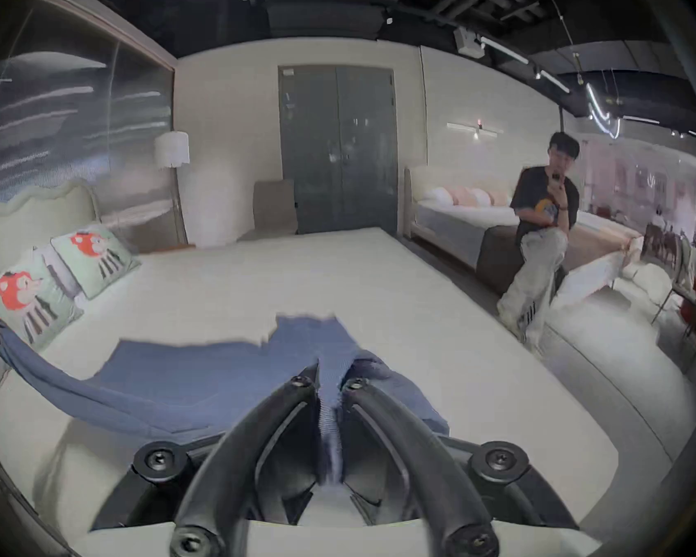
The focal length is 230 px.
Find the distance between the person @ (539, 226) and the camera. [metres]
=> Approx. 1.08 meters
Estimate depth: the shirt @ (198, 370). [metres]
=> Approx. 0.35 meters
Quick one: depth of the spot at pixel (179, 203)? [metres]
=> Approx. 2.24 meters
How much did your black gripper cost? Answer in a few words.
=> I can't tell from the photo.
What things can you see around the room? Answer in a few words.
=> Beds, pillows, blue cloth, a person, grey doors
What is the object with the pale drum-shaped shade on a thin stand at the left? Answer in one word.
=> Lamp
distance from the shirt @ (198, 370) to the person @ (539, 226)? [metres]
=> Approx. 1.68 meters
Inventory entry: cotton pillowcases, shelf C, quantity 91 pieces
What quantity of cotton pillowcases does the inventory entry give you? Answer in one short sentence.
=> The entry lists 91 pieces.
